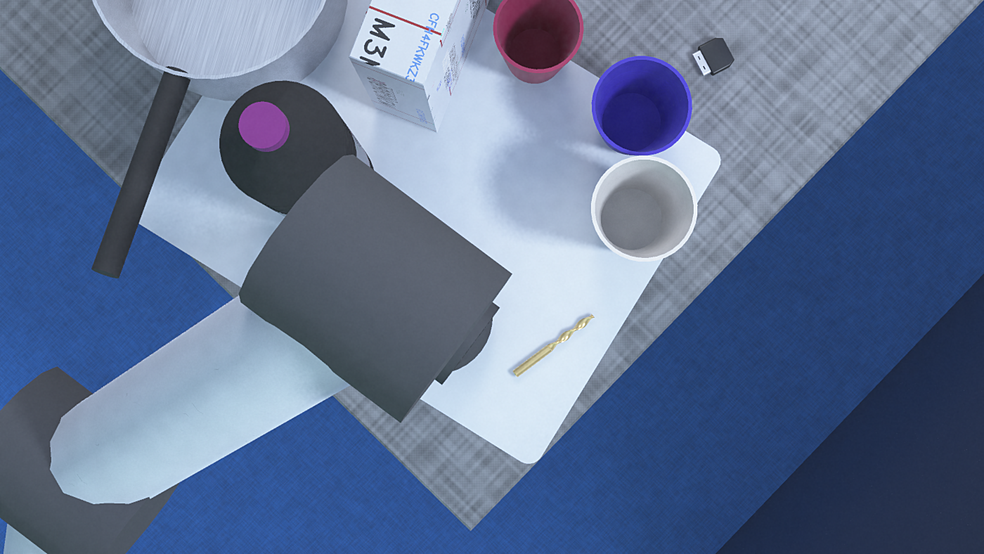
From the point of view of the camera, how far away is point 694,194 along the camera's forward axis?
1039 mm

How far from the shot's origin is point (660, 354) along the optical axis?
71.64 inches

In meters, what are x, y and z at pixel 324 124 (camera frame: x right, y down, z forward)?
(-0.115, -0.104, 0.890)

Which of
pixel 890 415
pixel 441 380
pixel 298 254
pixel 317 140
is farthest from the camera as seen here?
pixel 890 415

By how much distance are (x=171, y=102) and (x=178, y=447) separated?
1.698 feet

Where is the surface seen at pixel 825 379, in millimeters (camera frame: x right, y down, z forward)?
(465, 143, 1818)

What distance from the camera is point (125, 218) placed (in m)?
1.003

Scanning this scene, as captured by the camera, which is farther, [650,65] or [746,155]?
[746,155]

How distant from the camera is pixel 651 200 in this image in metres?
1.137

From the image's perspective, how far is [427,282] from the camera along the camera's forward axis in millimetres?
488

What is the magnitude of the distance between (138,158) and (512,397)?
0.373 meters

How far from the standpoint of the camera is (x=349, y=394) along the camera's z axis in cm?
113.4

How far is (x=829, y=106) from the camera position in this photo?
1144mm

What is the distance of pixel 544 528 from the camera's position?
1809 mm

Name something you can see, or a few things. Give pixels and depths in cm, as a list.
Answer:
- cup [538,36]: 114.3 cm
- bottle [283,142]: 84.3 cm

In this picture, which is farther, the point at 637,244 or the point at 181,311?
the point at 181,311

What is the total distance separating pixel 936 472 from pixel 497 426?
0.520 m

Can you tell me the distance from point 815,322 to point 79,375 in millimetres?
1031
